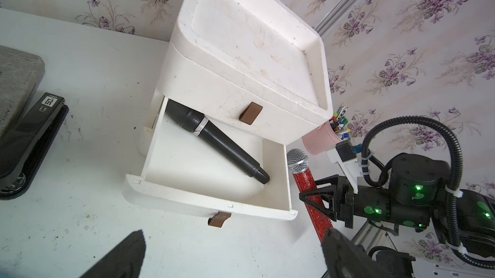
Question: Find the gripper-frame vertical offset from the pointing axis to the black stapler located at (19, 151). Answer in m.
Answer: Move 0.035 meters down.

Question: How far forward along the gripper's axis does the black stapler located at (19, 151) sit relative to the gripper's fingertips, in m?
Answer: Roughly 0.137 meters.

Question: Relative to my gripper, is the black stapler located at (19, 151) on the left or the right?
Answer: Left, no doubt.

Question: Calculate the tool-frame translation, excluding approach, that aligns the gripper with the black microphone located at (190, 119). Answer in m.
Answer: Go 0.073 meters left and 0.025 meters down.

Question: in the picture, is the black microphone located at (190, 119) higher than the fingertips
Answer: Yes.

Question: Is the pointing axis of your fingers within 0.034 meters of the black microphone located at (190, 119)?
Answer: no

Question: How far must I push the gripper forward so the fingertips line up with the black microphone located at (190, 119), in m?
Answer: 0.213 meters ahead.

